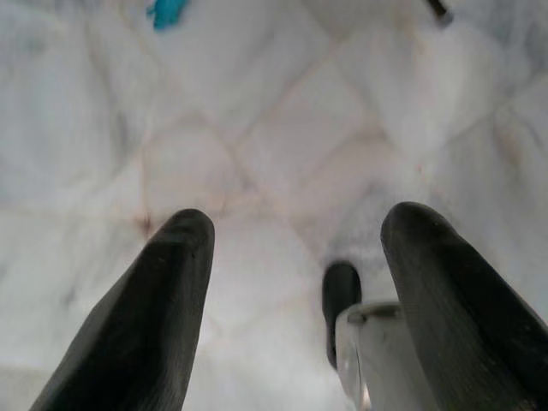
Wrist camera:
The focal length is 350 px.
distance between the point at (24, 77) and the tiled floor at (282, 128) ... 582 mm.
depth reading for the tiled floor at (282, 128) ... 660 mm.
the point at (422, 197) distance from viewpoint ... 636 mm.
